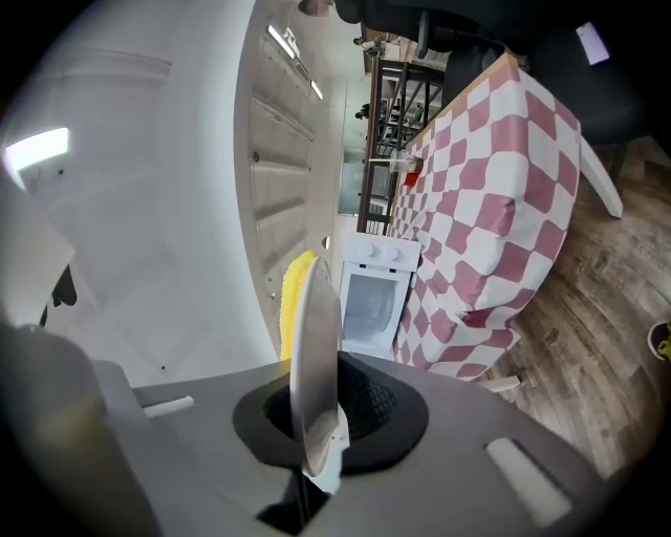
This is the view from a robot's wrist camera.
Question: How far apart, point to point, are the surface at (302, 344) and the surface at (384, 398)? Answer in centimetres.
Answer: 5 centimetres

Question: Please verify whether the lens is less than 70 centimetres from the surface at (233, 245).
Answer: No

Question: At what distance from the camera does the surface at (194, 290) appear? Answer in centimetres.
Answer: 201 centimetres

